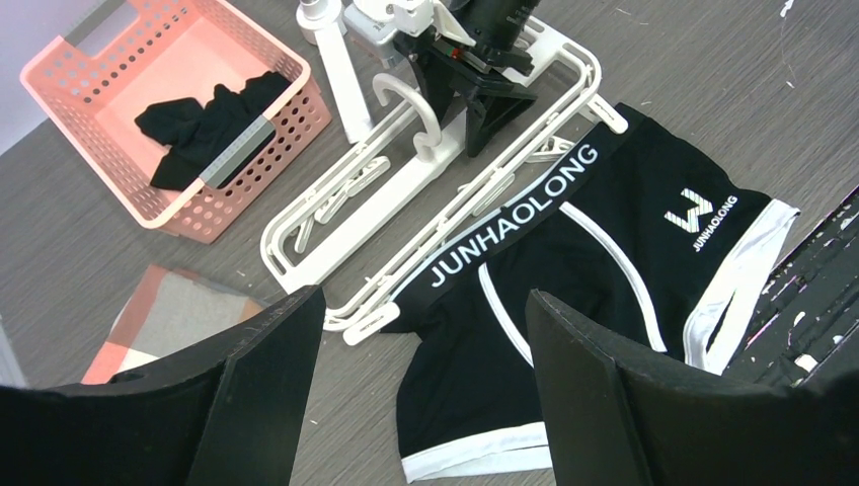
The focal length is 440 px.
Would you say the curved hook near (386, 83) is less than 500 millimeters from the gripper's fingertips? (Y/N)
Y
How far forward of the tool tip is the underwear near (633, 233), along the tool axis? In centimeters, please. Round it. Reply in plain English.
In the pointing direction, the distance still to close between the jaws and the underwear near (633, 233) is 17 centimeters.
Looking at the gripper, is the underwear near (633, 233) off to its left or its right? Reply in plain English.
With respect to the fingers, the underwear near (633, 233) is located on the right.
